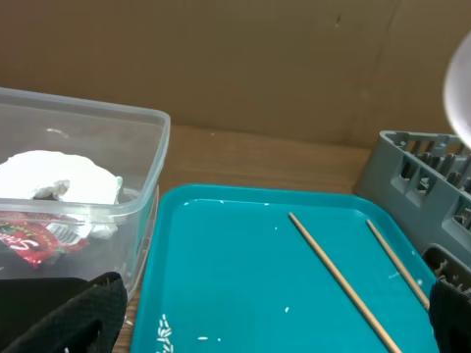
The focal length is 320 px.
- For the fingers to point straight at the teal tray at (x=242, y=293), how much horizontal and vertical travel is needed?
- Left 0.033 m / down 0.152 m
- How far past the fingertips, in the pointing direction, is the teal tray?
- 0.145 m
